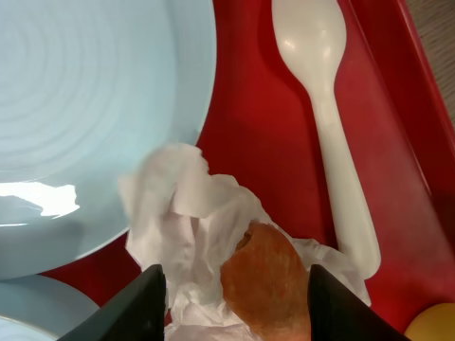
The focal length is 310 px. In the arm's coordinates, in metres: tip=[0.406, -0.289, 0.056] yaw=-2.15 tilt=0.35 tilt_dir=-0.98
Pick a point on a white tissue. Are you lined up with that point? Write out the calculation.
White tissue: at (191, 209)
Where the gripper would land: (227, 249)
Gap right in the image ≈ -0.014 m
Gap up in the image ≈ 0.017 m
Image right, in the arm's axes = (cos(yaw), sin(yaw)) = (cos(-2.15), sin(-2.15)) = (-0.547, -0.837)
Image up, in the arm's axes = (-sin(yaw), cos(yaw)) = (0.837, -0.547)
Move = gap right × image right + gap up × image up = -0.014 × (-0.547, -0.837) + 0.017 × (0.837, -0.547) = (0.022, 0.002) m
Target = tip + move = (0.406, -0.289) + (0.022, 0.002) = (0.428, -0.287) m
Distance to move = √(0.022² + 0.002²) = 0.022 m
Lined up (within 0.02 m)? 0.022 ≥ 0.02, so no
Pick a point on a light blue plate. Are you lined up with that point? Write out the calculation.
Light blue plate: at (75, 77)
Where the gripper would land: (227, 249)
Gap right in the image ≈ -0.063 m
Gap up in the image ≈ 0.069 m
Image right, in the arm's axes = (cos(yaw), sin(yaw)) = (cos(-2.15), sin(-2.15)) = (-0.547, -0.837)
Image up, in the arm's axes = (-sin(yaw), cos(yaw)) = (0.837, -0.547)
Move = gap right × image right + gap up × image up = -0.063 × (-0.547, -0.837) + 0.069 × (0.837, -0.547) = (0.092, 0.015) m
Target = tip + move = (0.406, -0.289) + (0.092, 0.015) = (0.498, -0.274) m
Distance to move = √(0.092² + 0.015²) = 0.093 m
Lined up (within 0.02 m)? 0.093 ≥ 0.02, so no
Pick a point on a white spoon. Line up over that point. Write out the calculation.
White spoon: at (307, 19)
Where the gripper would land: (227, 249)
Gap right in the image ≈ 0.038 m
Gap up in the image ≈ 0.097 m
Image right, in the arm's axes = (cos(yaw), sin(yaw)) = (cos(-2.15), sin(-2.15)) = (-0.547, -0.837)
Image up, in the arm's axes = (-sin(yaw), cos(yaw)) = (0.837, -0.547)
Move = gap right × image right + gap up × image up = 0.038 × (-0.547, -0.837) + 0.097 × (0.837, -0.547) = (0.060, -0.085) m
Target = tip + move = (0.406, -0.289) + (0.060, -0.085) = (0.466, -0.374) m
Distance to move = √(0.060² + (-0.085)²) = 0.104 m
Already lined up (within 0.02 m)? 0.104 ≥ 0.02, so no
